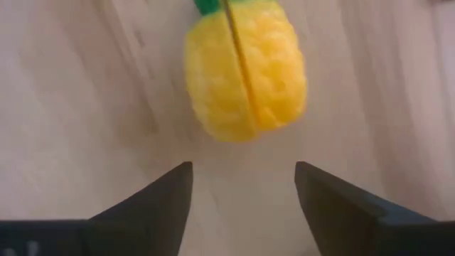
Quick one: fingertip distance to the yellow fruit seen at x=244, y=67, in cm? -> Around 5.0 centimeters to the yellow fruit seen at x=244, y=67.
